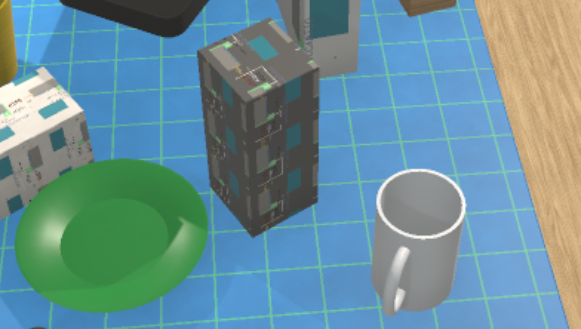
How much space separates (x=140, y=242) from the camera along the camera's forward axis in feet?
3.272

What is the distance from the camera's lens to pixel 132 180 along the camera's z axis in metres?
1.034

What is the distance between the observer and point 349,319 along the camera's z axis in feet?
3.109

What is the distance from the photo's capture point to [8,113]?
99.7 cm

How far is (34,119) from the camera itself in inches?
39.07

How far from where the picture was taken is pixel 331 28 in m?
1.083

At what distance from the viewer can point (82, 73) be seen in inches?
44.91
